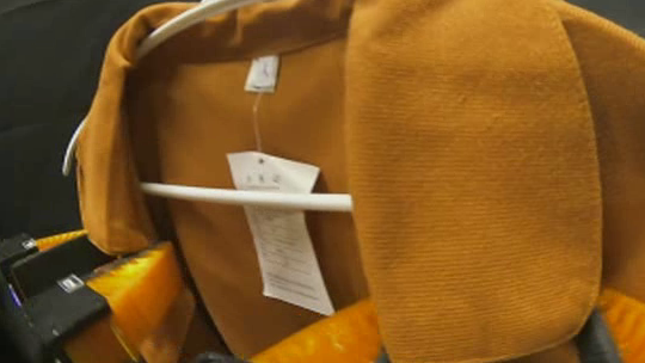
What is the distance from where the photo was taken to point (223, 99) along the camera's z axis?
193mm

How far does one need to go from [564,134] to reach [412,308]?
0.210ft

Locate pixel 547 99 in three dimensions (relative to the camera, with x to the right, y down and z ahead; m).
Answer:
(0.056, -0.024, 0.083)

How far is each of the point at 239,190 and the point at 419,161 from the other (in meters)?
0.127

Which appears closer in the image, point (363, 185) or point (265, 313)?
point (363, 185)

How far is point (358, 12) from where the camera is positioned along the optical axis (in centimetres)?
9.6

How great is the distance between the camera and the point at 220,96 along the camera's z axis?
0.636ft

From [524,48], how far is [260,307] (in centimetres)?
19.6

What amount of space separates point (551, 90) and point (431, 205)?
4.7 centimetres

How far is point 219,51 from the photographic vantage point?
0.615ft

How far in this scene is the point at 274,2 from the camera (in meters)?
0.156

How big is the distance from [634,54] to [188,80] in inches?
8.21

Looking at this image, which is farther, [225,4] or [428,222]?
[225,4]

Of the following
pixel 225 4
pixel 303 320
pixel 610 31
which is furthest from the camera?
pixel 303 320

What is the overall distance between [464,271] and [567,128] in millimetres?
50

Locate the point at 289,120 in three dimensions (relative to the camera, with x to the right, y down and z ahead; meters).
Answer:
(-0.016, -0.030, 0.173)

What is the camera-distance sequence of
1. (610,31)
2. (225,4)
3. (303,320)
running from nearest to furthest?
(610,31) → (225,4) → (303,320)

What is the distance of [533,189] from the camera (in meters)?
0.084

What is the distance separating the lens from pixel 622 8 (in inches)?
17.56

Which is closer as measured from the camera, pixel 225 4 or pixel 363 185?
pixel 363 185

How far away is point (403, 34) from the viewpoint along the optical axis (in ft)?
0.293

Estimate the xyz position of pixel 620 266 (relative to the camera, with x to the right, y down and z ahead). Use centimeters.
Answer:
(9.0, 3.5, 9.2)

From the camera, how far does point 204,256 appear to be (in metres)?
0.218
